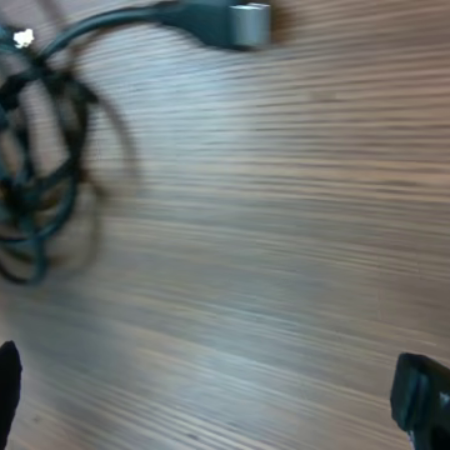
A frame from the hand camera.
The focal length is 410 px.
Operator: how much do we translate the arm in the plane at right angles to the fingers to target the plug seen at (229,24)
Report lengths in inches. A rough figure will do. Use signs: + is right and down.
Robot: +0, -3
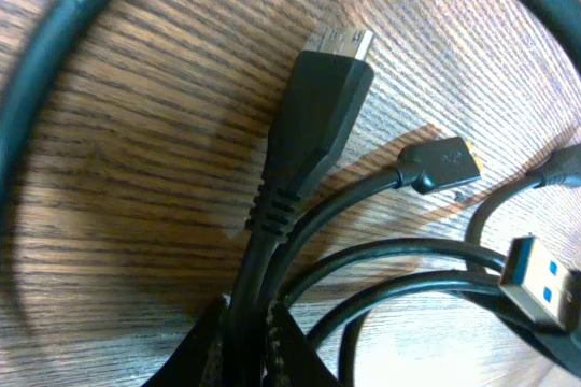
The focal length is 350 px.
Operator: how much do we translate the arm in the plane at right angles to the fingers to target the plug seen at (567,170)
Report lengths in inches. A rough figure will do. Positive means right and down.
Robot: +6, +0
